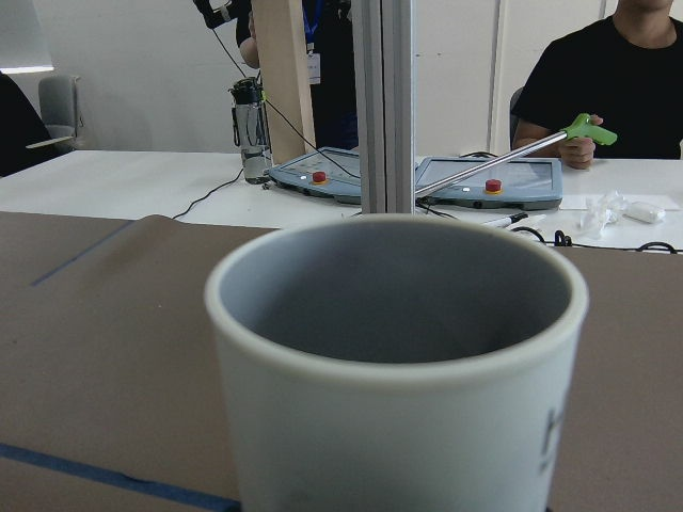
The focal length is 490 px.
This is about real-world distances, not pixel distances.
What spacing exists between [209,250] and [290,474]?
57.1 cm

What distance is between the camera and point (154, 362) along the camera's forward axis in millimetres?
445

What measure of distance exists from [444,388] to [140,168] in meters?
1.452

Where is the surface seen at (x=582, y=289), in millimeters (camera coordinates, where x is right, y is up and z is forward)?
(56, -8, 115)

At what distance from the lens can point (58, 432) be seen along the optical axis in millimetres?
377

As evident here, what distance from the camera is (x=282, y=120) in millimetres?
1258

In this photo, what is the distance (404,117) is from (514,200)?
0.462 m

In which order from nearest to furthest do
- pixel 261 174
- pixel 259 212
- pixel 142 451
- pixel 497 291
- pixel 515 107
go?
pixel 497 291 → pixel 142 451 → pixel 259 212 → pixel 261 174 → pixel 515 107

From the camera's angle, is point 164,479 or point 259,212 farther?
point 259,212

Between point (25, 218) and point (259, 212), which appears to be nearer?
point (25, 218)

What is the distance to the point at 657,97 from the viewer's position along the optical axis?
1.226m

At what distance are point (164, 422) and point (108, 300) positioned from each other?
22.4 cm

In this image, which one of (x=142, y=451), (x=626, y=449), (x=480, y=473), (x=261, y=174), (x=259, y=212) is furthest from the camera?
(x=261, y=174)

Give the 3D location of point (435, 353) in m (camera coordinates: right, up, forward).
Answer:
(0.029, -0.031, 0.154)

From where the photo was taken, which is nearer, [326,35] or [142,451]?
[142,451]

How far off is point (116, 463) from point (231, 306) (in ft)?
0.962

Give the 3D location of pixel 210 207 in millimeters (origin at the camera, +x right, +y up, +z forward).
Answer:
(-287, 102, 1071)

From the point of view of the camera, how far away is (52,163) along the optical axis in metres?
1.487

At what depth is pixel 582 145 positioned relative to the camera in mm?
1078

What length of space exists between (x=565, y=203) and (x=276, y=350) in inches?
37.94

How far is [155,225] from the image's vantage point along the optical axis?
72.7 centimetres

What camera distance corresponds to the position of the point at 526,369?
3.60 inches

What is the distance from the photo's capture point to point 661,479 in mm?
308
